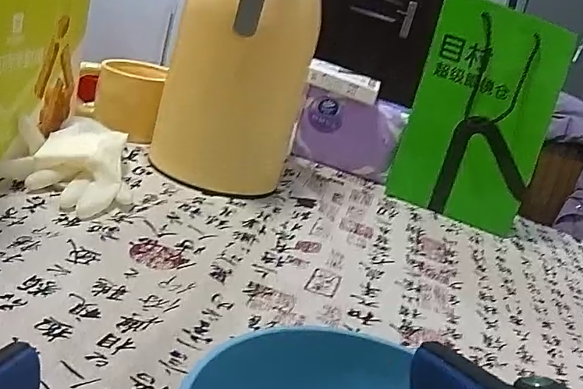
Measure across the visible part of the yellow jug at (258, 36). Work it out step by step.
Physical size ≈ 13.9 cm
Opposite edges: (179, 17), (314, 50)
Size in the image = √((314 - 179)² + (50 - 17)²) = 139 px
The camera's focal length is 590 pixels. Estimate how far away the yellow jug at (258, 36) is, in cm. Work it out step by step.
Distance from the camera = focal length × physical size / size in the image = 590 × 13.9 / 139 = 59.0 cm
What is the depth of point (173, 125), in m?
0.585
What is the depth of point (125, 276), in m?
0.407
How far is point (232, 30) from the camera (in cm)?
52.6
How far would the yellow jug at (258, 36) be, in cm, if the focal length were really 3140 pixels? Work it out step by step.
Distance from the camera = focal length × physical size / size in the image = 3140 × 13.9 / 139 = 314.0 cm
